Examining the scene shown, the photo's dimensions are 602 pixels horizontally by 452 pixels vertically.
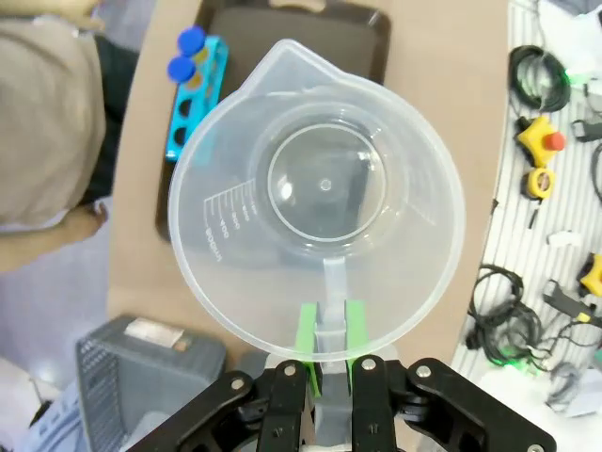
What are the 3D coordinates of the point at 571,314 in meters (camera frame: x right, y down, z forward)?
(0.625, 0.195, 0.606)

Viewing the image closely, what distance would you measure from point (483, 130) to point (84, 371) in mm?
726

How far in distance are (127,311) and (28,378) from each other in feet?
6.722

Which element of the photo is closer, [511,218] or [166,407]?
[166,407]

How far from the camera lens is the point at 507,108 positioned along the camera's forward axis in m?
0.591

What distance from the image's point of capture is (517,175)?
2.012 ft

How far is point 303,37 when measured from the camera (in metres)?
0.451

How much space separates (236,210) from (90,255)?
1648mm

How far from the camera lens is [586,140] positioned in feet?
1.850

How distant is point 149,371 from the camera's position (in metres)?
0.527

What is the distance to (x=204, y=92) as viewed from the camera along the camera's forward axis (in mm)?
410

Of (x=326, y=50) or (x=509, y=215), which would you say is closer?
(x=326, y=50)

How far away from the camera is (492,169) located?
0.480 meters

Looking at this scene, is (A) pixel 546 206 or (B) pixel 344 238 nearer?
(B) pixel 344 238

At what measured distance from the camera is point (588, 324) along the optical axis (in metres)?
0.640

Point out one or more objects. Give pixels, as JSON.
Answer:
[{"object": "clear plastic graduated beaker", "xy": [324, 189]}]

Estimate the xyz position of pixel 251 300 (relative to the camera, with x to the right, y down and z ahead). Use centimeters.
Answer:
(-2.0, 2.7, 12.9)
